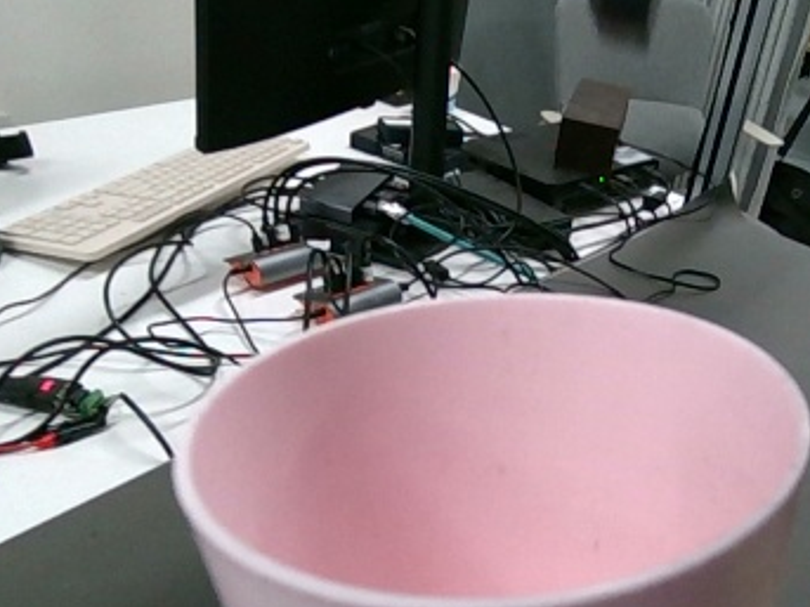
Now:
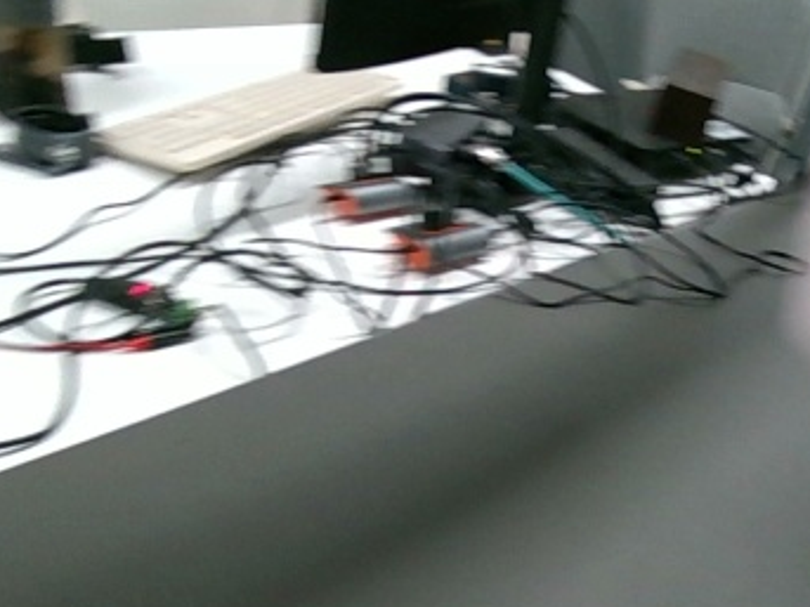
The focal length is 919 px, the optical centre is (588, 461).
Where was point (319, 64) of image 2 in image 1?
[200, 145]
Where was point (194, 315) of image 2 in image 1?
[102, 405]
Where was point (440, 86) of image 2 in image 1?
[347, 143]
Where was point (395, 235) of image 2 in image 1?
[302, 300]
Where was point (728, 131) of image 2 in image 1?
[635, 155]
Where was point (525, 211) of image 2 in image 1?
[436, 260]
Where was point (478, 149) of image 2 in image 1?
[382, 205]
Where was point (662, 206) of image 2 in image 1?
[576, 238]
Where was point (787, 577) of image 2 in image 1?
hidden
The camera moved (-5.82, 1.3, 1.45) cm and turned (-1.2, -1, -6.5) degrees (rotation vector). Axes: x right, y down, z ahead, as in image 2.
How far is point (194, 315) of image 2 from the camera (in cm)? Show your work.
Same point in image 1: (102, 405)
Lens distortion: small
Corrected for the turn = (102, 405) rotated by (1.2, 1, 6.5) degrees = (132, 333)
Shift in x = 132 − 194 = -62 px
Pixels from centre = 132 − 588 = -456 px
Depth = (focal length × move right − pixels from centre × move ahead) ÷ shift = (919 × (-5.82) − (-456) × 1.45) ÷ (-62) = (-5348.58 − (-661.2)) ÷ (-62) = -4687.38 ÷ (-62) = 75.6 cm
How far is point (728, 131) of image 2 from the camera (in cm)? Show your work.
Same point in image 1: (635, 155)
Lens distortion: small
Corrected for the turn = (635, 155) rotated by (1.2, 1, 6.5) degrees = (687, 141)
Shift in x = 687 − 728 = -41 px
Pixels from centre = 687 − 588 = 99 px
Depth = (focal length × move right − pixels from centre × move ahead) ÷ shift = (919 × (-5.82) − 99 × 1.45) ÷ (-41) = (-5348.58 − 143.55) ÷ (-41) = -5492.13 ÷ (-41) = 134.0 cm
